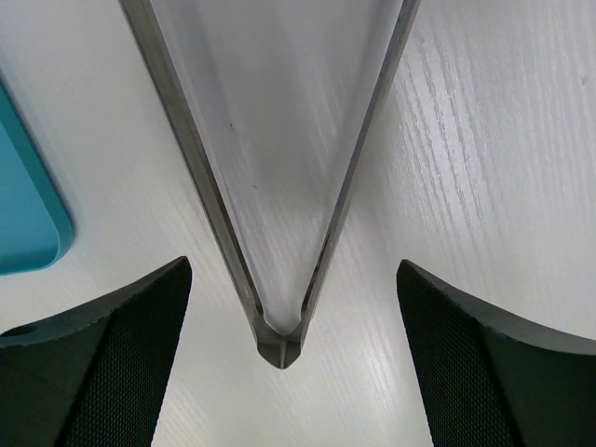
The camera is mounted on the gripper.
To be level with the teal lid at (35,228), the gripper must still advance 39 millimetres.
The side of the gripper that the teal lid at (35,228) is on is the left.
